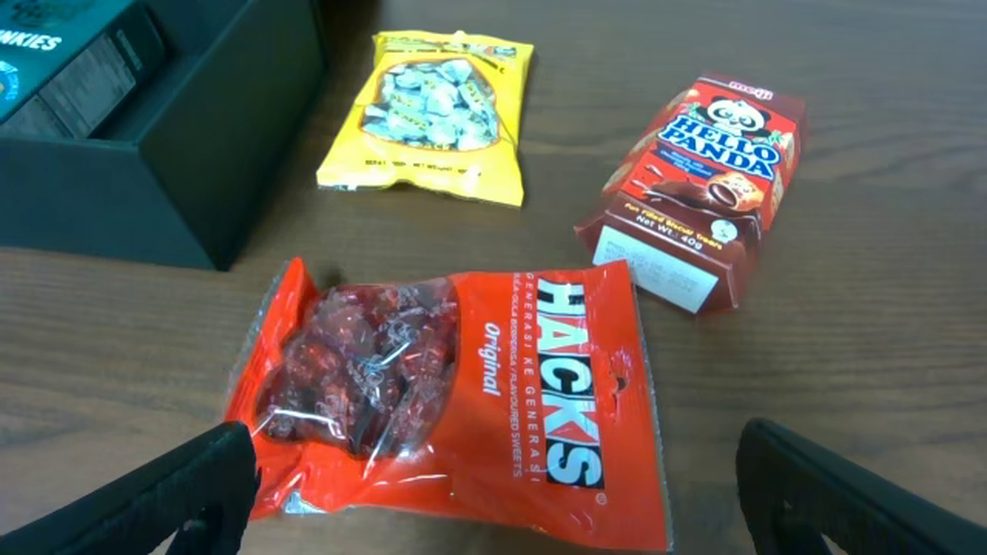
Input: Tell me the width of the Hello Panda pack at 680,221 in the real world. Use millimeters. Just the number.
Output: 76
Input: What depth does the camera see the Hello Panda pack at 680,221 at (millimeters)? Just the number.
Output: 220
